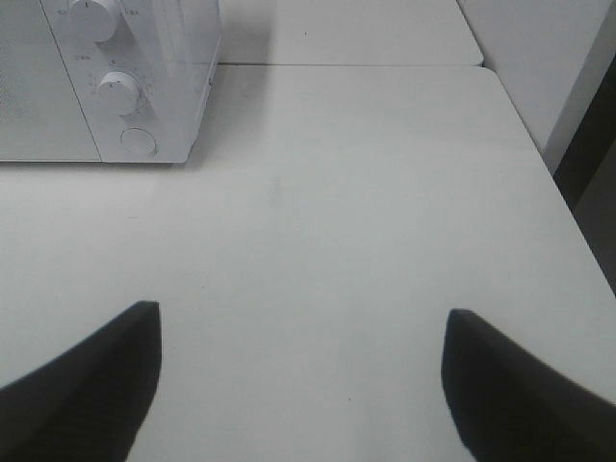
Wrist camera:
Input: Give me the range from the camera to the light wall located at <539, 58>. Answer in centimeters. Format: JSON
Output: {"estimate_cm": 57.9}
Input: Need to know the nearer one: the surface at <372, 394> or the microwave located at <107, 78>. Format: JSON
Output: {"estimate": "surface at <372, 394>"}
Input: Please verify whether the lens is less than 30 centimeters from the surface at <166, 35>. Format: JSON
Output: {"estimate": false}
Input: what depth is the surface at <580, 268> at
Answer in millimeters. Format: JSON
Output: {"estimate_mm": 445}
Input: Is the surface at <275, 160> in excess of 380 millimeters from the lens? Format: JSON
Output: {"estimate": true}
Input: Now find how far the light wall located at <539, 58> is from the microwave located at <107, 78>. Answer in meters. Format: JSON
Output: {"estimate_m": 0.483}
